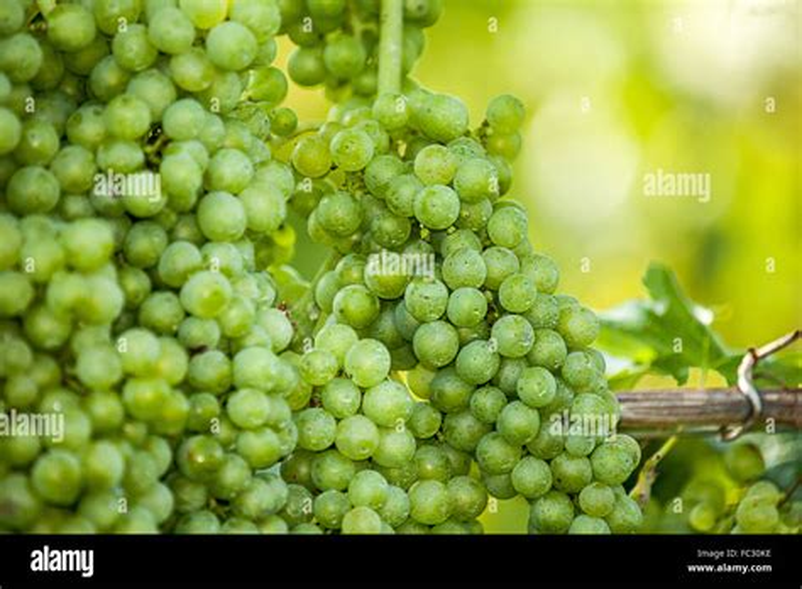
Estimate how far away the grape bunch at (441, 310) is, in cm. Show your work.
Endpoints: (432, 91), (435, 532)
Physical size ≈ 13.1 cm
Size in pixels = √((435 − 432)² + (532 − 91)²) = 441 px
Focal length ≈ 3050 px
Depth = focal length × physical size / size in pixels = 3050 × 13.1 / 441 = 90.6 cm
